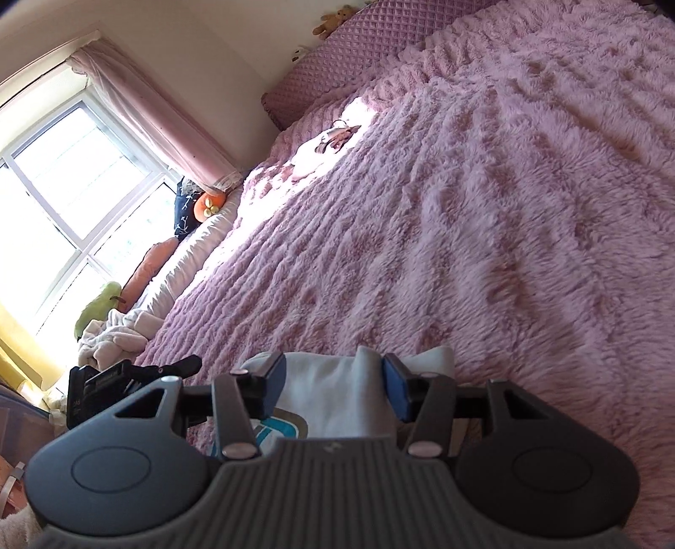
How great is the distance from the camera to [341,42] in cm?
147.0

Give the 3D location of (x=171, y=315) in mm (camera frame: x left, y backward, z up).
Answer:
(625, -1097, -120)

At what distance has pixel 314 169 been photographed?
1.201 meters

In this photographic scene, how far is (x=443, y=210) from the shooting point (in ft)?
1.097

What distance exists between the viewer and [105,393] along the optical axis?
0.706 ft

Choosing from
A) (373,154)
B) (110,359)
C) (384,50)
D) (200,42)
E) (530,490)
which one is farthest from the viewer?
(200,42)

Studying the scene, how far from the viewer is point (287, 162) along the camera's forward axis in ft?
5.001

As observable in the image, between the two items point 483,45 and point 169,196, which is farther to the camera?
point 169,196

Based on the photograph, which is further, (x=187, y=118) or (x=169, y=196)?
(x=169, y=196)

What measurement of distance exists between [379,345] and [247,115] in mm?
2107

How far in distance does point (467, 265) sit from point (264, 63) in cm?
244.8

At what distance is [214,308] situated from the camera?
28.66 inches

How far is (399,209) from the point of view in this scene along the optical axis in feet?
1.405

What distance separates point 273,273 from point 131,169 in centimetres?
217.3

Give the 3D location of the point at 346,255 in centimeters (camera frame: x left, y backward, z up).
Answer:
(-1.6, -43.7, 4.0)

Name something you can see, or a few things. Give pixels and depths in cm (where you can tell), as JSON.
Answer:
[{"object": "crumpled pale blanket", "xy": [114, 338], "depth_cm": 104.8}, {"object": "bright window", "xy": [55, 199]}, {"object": "pink curtain", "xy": [156, 118], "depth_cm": 137.1}]

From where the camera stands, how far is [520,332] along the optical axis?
0.570ft

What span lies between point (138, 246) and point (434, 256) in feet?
7.466
